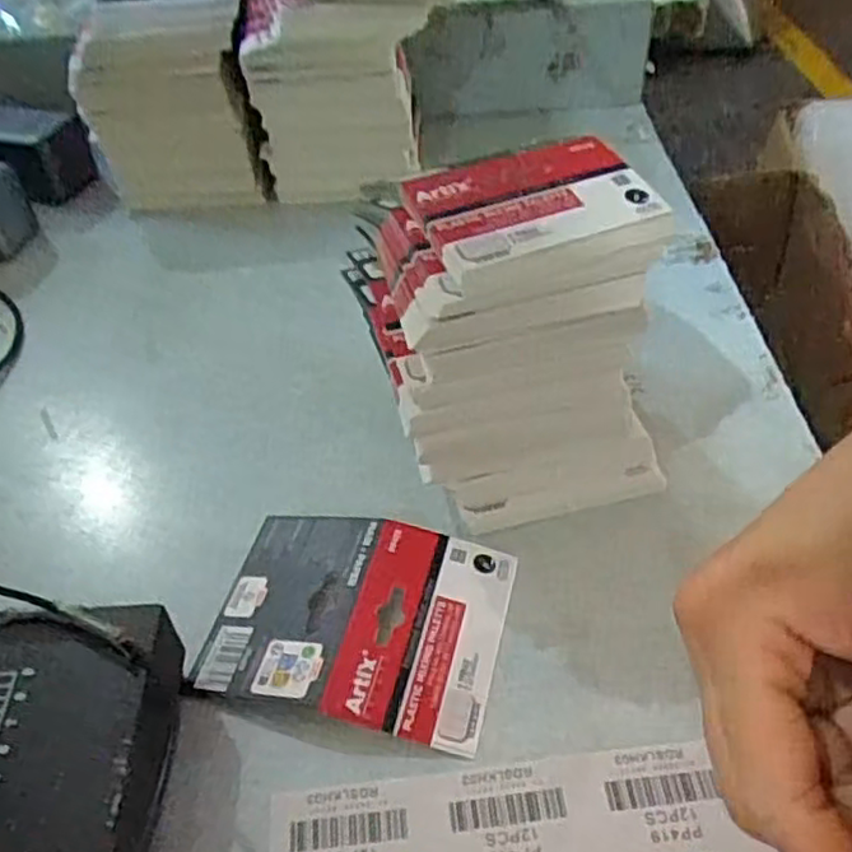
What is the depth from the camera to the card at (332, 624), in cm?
36.9
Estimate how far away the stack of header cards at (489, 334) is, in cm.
39.3
